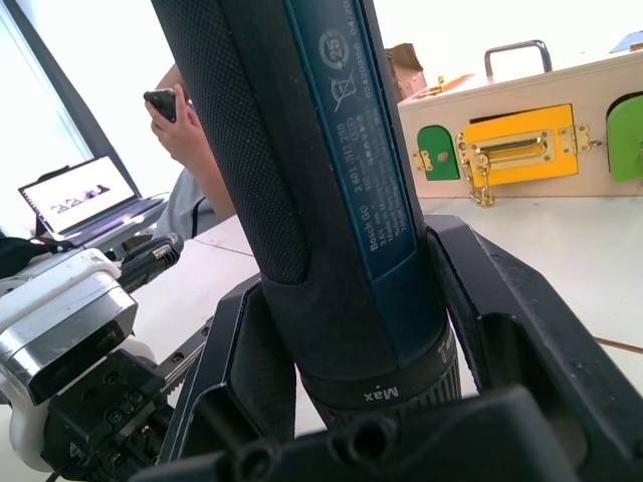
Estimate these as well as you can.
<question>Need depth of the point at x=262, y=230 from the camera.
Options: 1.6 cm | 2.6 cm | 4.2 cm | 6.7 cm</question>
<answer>6.7 cm</answer>
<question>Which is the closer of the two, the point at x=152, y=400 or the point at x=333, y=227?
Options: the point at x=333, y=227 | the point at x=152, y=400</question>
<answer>the point at x=333, y=227</answer>
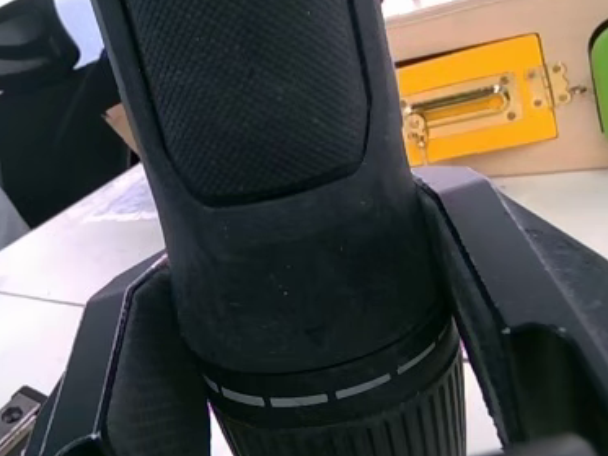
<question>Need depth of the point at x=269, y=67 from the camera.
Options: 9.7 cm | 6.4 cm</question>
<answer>6.4 cm</answer>
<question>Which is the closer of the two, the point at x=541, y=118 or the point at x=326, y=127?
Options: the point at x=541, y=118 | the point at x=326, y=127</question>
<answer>the point at x=326, y=127</answer>
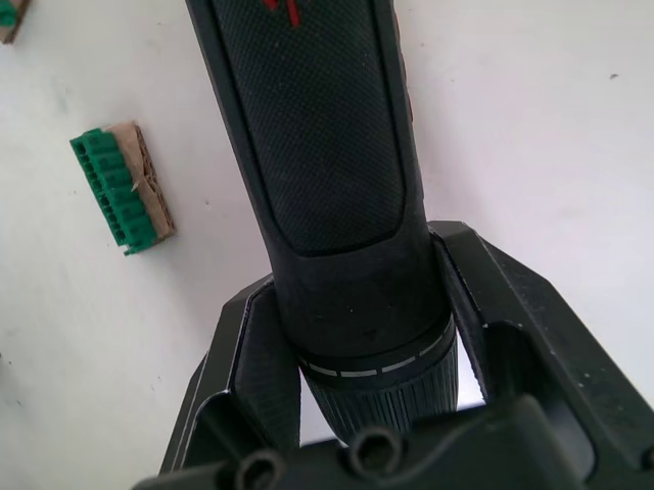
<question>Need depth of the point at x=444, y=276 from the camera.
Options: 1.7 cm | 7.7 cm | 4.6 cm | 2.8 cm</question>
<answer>7.7 cm</answer>
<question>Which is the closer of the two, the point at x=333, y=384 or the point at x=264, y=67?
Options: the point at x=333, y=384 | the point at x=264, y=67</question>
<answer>the point at x=264, y=67</answer>
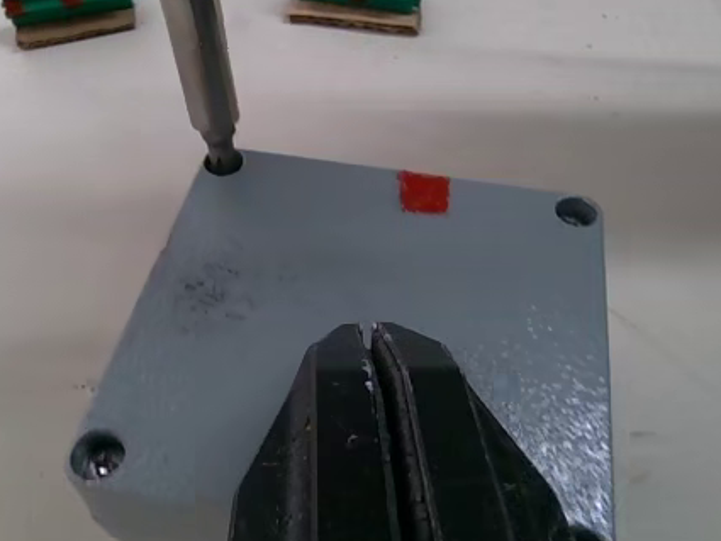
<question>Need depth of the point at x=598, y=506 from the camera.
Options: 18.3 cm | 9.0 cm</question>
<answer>9.0 cm</answer>
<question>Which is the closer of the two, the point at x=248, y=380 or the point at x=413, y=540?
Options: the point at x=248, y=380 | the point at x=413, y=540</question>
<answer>the point at x=413, y=540</answer>
